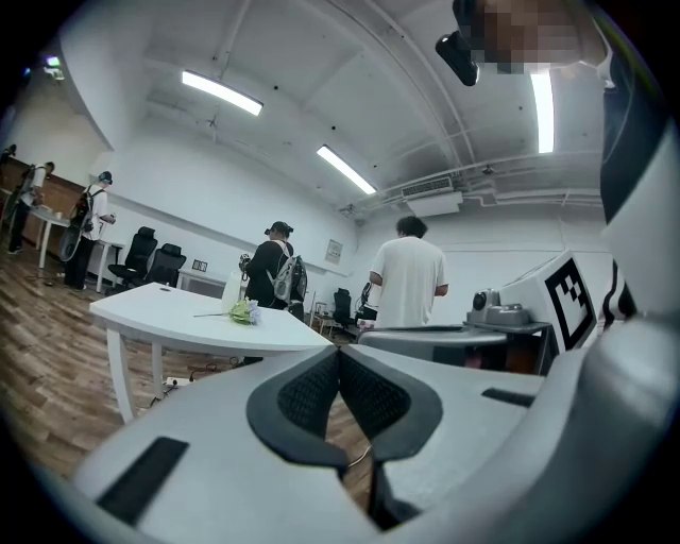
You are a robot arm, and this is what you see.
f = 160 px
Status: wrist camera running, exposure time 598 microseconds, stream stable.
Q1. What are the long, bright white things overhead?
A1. Ceiling lights

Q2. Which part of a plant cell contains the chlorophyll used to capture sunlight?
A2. Chlorophyll is contained in the chloroplasts.

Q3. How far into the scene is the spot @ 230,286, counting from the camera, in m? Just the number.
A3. 0.68

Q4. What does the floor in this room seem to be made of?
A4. The floor seems to be made of wood or wood-look planks.

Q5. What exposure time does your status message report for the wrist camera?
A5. The reported exposure time is 598 microseconds.

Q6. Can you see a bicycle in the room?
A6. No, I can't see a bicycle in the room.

